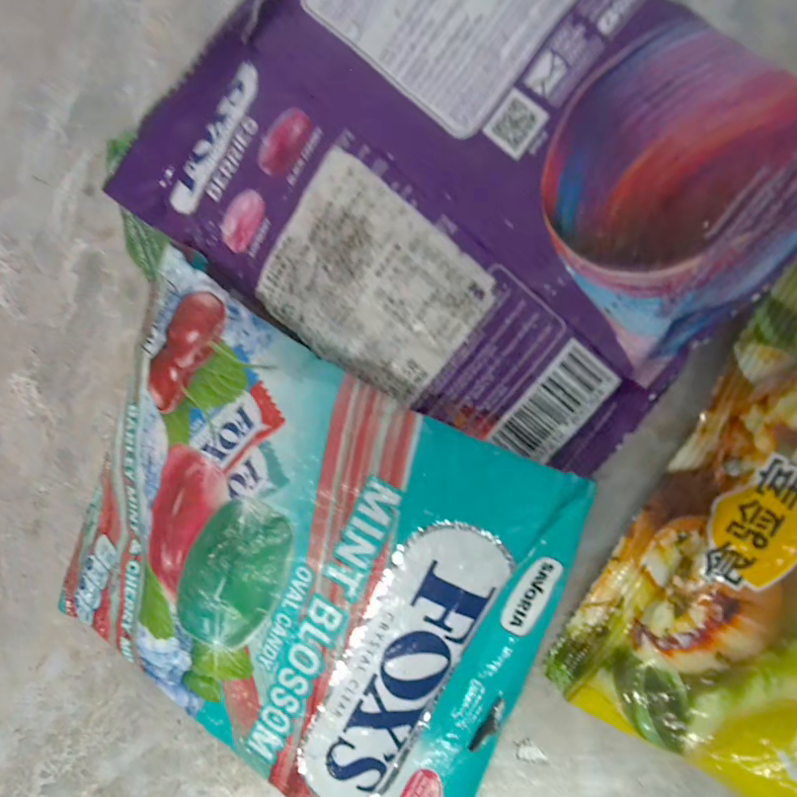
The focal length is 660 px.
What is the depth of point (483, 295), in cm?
17.5
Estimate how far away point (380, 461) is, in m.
0.178
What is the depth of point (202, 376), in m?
0.193
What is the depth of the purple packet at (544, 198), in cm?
17.7
